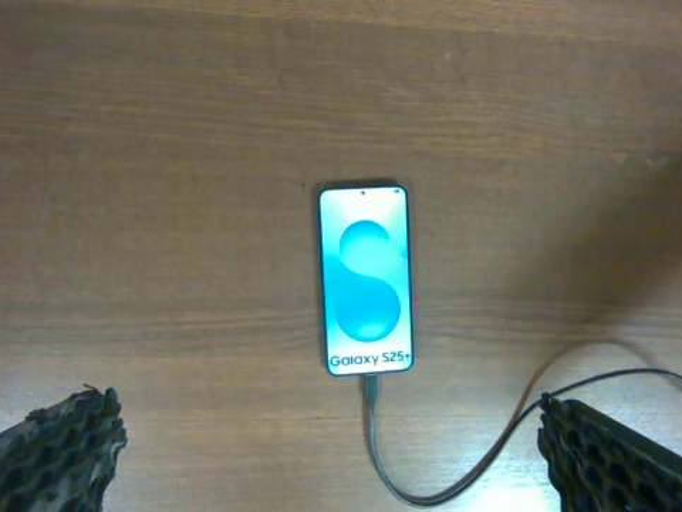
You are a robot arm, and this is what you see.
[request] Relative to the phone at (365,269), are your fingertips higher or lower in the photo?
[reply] lower
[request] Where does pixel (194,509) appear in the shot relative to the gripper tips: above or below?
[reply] below
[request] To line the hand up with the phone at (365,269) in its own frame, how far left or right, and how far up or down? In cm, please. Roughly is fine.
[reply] 2 centimeters right; 11 centimeters down
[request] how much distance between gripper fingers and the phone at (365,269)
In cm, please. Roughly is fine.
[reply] 30 centimeters
